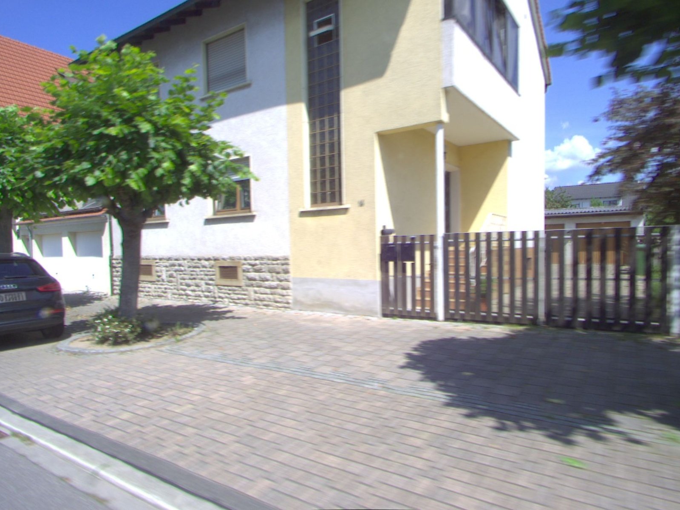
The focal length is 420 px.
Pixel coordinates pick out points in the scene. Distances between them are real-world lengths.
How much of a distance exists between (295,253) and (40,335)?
515 centimetres

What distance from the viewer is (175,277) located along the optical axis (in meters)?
12.3

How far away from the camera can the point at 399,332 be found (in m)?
6.97

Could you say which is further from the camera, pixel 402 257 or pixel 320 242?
pixel 320 242

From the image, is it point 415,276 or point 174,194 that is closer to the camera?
point 174,194

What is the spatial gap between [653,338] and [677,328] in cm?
34

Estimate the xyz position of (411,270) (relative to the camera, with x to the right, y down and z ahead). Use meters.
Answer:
(1.64, 0.34, 9.46)

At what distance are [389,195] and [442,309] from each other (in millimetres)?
2537

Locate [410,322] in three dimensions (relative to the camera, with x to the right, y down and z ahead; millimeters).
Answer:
(1326, 1212, 7746)

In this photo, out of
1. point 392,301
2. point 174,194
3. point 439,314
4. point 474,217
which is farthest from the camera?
point 474,217

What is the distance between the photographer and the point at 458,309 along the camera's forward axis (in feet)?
24.5

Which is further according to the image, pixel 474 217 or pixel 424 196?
pixel 474 217

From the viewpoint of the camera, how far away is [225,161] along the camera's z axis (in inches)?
291

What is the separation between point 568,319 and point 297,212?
5858 millimetres

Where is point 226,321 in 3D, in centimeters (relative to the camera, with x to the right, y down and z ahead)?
(-235, 132, 882)

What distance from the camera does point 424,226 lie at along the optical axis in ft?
32.9

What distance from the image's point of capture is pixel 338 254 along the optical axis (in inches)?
350

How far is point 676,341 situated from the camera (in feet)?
18.3

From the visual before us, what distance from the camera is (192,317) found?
371 inches

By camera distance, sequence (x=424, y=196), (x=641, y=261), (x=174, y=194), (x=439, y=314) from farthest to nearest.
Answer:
(x=424, y=196)
(x=439, y=314)
(x=174, y=194)
(x=641, y=261)

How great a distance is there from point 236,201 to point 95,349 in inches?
225

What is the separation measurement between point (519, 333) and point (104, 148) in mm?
6714

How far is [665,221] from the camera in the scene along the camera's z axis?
6234 mm
